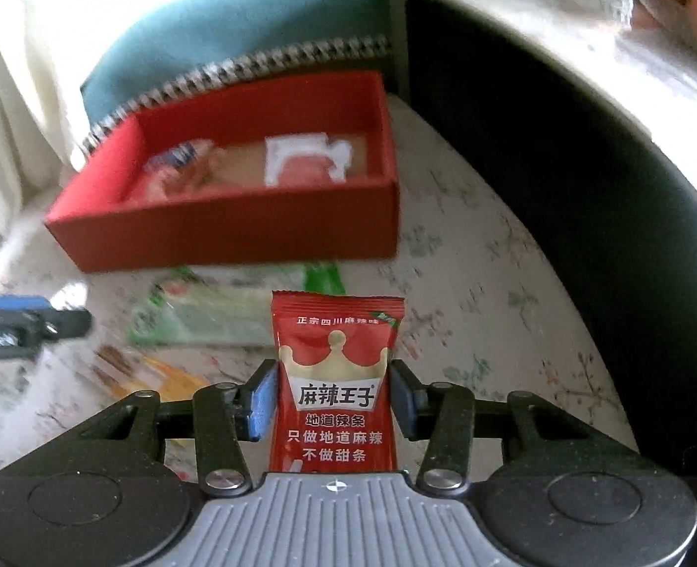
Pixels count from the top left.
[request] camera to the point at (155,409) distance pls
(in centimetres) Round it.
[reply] 8
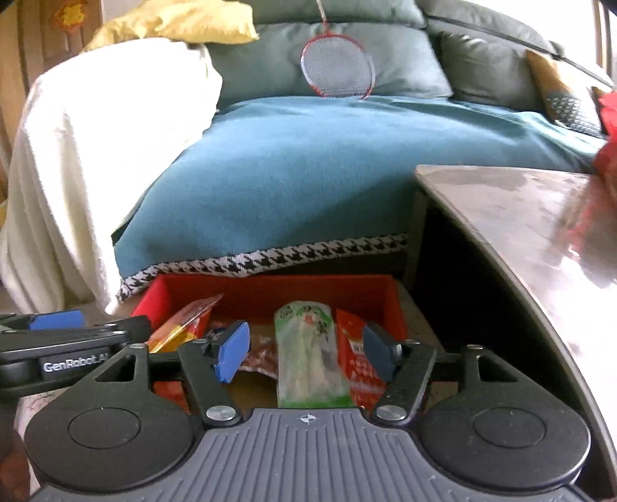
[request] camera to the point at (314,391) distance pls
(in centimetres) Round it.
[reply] 22
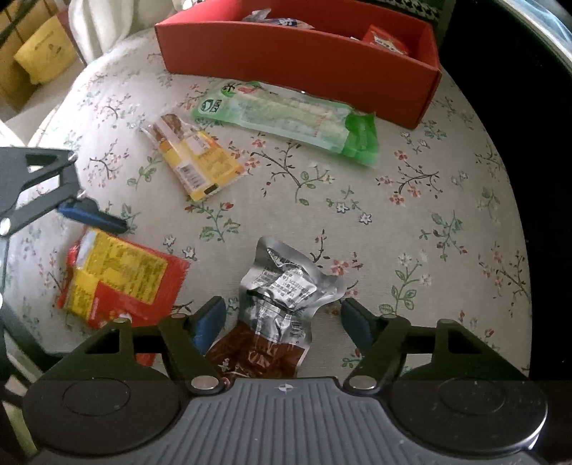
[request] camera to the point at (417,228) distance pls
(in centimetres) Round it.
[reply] 18
